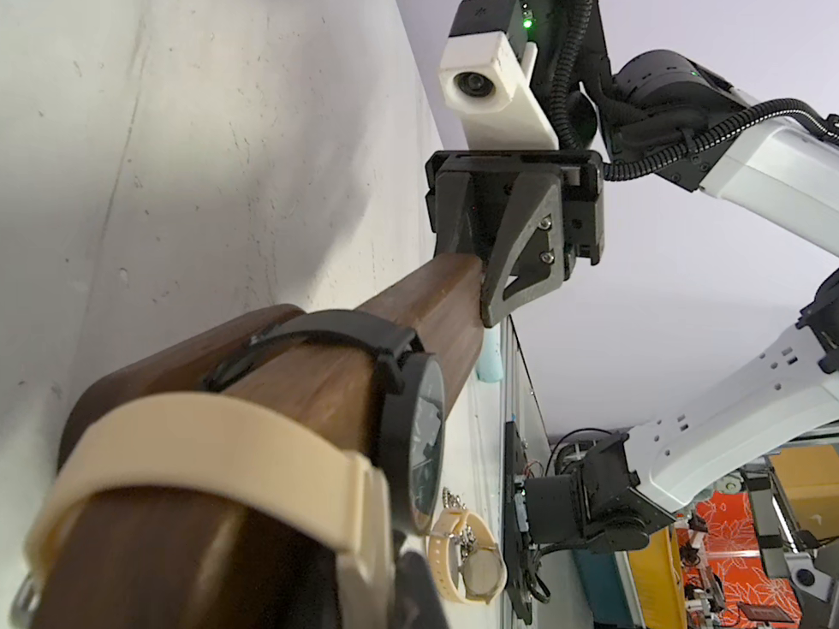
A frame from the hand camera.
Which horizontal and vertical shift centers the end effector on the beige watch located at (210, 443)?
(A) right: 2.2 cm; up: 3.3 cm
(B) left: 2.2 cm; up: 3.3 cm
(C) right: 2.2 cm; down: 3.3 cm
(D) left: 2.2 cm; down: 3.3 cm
(B) left: 2.2 cm; up: 3.3 cm
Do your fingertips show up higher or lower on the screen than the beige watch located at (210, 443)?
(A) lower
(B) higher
(A) lower
